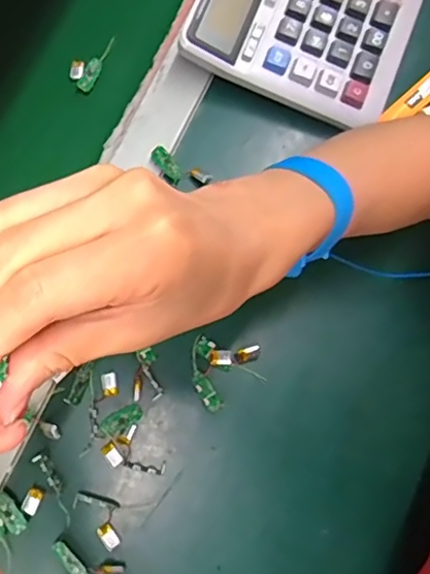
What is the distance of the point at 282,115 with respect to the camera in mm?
456

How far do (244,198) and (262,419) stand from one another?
205mm

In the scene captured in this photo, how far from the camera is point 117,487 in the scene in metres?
0.394

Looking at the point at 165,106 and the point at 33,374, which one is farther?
the point at 165,106

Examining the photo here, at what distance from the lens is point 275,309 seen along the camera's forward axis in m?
0.420

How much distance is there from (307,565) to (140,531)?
0.363 feet

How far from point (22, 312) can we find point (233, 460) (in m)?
0.266

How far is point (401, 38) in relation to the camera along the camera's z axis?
17.68 inches

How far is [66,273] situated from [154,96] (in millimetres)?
308

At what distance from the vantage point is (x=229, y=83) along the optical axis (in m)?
0.446

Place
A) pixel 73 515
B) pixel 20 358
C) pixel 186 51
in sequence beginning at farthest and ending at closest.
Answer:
pixel 186 51
pixel 73 515
pixel 20 358

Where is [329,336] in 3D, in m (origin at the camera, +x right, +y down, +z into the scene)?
(0.078, 0.034, 0.423)

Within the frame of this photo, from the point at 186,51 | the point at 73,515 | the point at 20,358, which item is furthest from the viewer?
the point at 186,51

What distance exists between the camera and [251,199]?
0.853 feet

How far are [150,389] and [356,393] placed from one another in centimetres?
14.2

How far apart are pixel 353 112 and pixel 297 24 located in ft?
0.250

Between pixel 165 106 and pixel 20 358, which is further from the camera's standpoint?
pixel 165 106

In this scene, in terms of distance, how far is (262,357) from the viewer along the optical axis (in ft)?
1.378

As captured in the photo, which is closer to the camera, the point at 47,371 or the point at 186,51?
the point at 47,371

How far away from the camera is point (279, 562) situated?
1.307 feet

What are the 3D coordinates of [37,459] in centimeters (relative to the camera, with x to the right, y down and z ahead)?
(-11.8, 11.5, 39.0)

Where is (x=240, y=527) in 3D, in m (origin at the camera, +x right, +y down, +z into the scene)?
(0.016, 0.158, 0.401)

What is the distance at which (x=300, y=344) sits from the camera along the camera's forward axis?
422 mm
